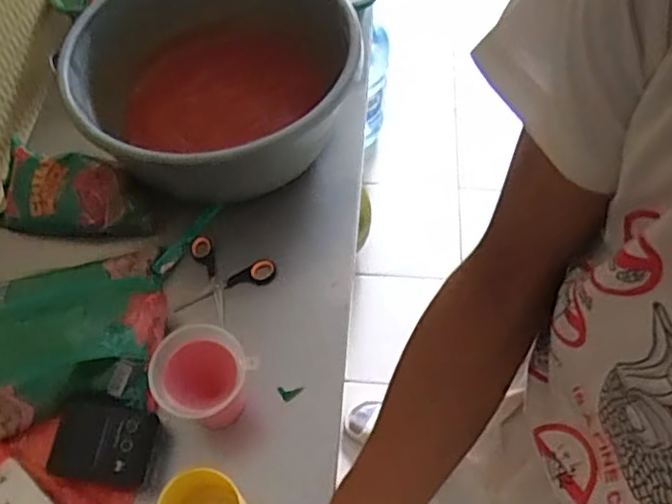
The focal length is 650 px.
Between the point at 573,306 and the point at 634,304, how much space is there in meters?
0.050

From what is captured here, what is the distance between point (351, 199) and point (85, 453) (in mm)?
471

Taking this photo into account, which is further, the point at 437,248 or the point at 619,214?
the point at 437,248

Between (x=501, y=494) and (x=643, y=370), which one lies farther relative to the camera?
(x=501, y=494)

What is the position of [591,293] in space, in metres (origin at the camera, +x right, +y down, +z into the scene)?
(0.143, 0.023, 0.376)

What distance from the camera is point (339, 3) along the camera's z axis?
1141 mm

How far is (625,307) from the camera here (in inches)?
14.05

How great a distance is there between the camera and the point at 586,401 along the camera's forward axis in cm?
42.5

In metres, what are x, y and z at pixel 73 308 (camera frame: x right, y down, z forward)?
(-0.311, 0.067, 0.752)

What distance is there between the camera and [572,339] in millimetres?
413

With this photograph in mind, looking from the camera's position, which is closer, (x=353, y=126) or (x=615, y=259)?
(x=615, y=259)

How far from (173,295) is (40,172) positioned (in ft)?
0.876

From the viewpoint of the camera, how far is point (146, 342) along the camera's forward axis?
73.5cm

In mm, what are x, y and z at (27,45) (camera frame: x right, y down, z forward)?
(-487, -326, 997)

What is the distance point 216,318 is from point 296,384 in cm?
13.4

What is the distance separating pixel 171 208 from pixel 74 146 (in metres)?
0.358

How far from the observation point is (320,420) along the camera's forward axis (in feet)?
2.412

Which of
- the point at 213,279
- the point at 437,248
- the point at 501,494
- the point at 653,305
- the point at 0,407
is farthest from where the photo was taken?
the point at 437,248

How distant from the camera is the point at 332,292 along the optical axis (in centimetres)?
83.4

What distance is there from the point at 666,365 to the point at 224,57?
0.869m

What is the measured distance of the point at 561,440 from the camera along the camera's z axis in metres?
0.444

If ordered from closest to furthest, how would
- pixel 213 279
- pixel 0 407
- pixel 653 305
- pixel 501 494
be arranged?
1. pixel 653 305
2. pixel 501 494
3. pixel 0 407
4. pixel 213 279

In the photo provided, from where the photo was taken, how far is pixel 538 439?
1.496 ft
